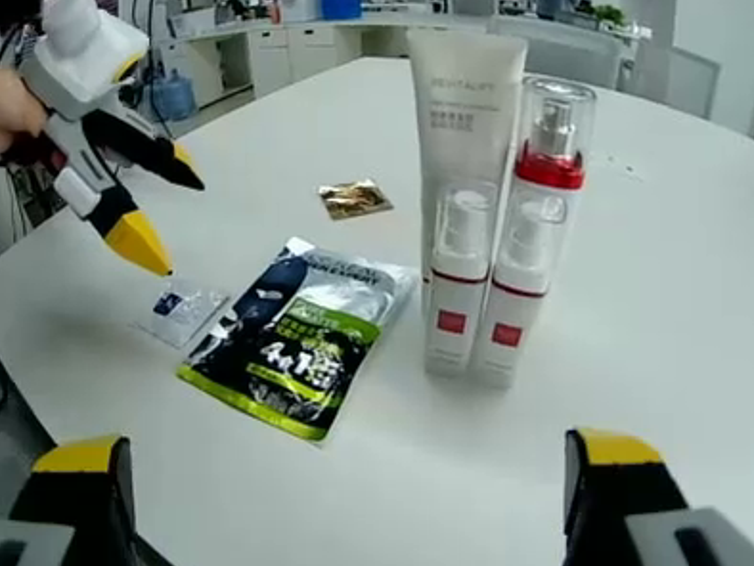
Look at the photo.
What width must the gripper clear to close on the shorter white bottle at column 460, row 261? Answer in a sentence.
I'd estimate 2.7 cm.
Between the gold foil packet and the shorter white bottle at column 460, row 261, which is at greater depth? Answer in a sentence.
The gold foil packet is more distant.
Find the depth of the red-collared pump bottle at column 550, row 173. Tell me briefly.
About 17.6 cm from the camera.
